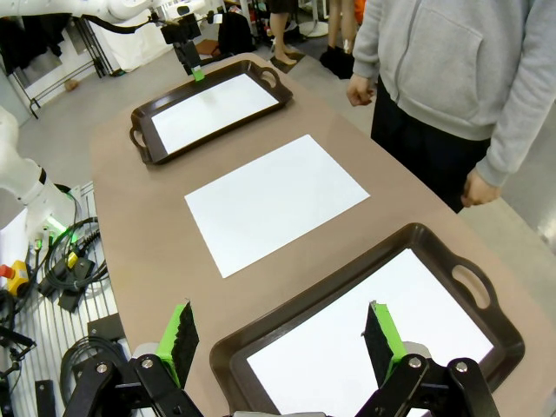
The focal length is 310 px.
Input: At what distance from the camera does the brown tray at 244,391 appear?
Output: About 38.7cm.
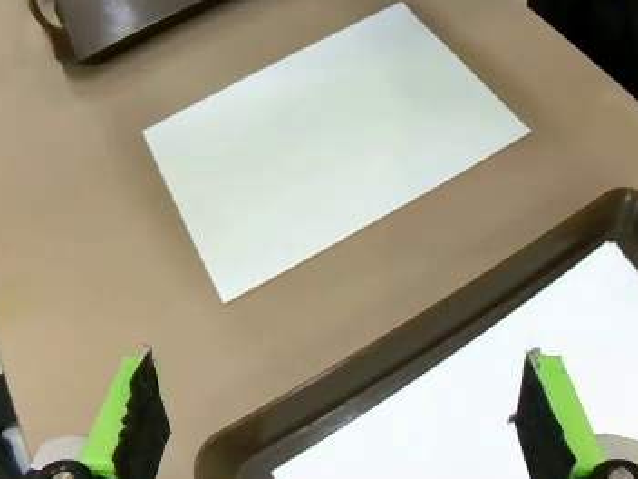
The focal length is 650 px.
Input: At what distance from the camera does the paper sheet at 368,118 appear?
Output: About 58.2cm.
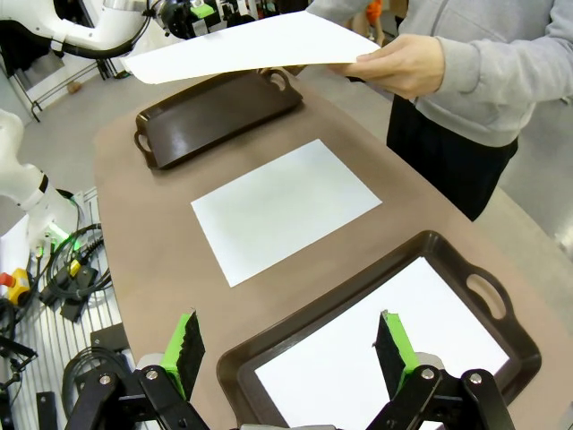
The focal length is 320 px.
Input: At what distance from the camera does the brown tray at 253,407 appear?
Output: About 38.4cm.
